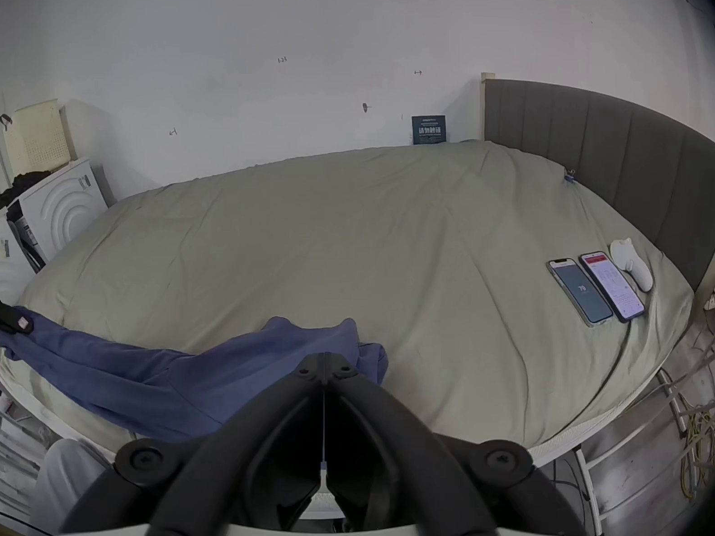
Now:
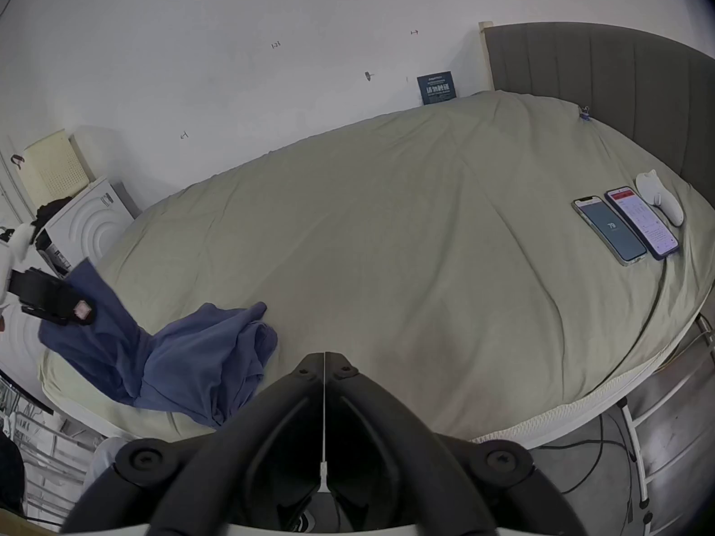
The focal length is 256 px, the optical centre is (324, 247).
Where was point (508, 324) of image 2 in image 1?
[477, 374]
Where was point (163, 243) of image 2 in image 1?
[135, 240]
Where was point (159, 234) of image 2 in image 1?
[132, 231]
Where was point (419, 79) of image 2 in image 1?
[414, 118]
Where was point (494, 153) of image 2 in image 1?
[478, 205]
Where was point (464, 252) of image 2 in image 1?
[441, 301]
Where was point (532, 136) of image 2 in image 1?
[516, 193]
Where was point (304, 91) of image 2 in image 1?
[300, 111]
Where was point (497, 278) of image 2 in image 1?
[470, 330]
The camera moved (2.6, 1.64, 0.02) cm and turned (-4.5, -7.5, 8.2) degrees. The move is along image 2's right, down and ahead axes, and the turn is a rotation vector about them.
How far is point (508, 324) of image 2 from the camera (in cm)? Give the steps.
Match in image 1: (477, 374)
Lens distortion: too large to triangulate
Depth ≈ 21.1 cm
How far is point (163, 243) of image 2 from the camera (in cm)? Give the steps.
Match in image 1: (135, 240)
Lens distortion: too large to triangulate
Depth ≈ 70.7 cm
